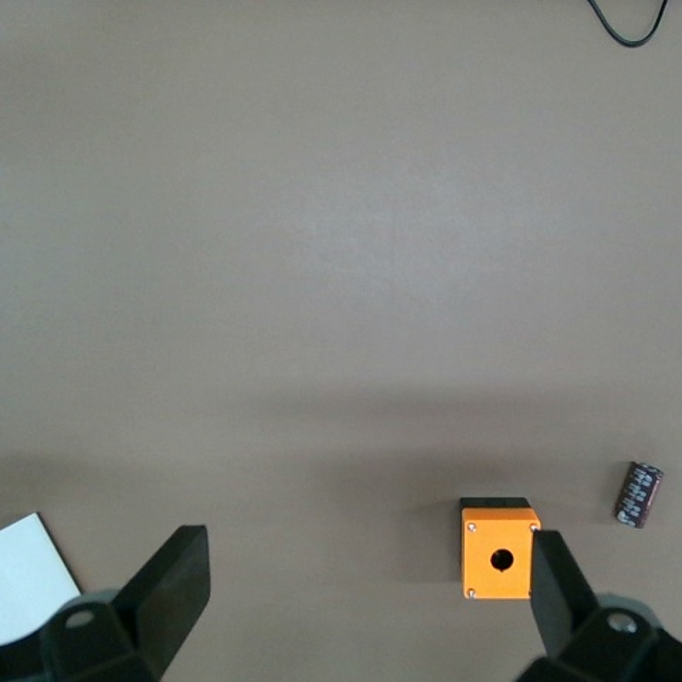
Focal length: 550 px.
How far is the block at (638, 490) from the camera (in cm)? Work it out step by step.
Actual size ≈ 6.5 cm
Edge pixels: (625, 525), (648, 465)
Apparent size = √((648 - 625)² + (525 - 465)²) = 64 px
Distance from the camera = focal length · actual size / apparent size = 550 · 6.5 / 64 = 55.9 cm
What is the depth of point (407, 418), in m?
0.57
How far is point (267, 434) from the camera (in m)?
0.58
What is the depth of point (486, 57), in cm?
54.3
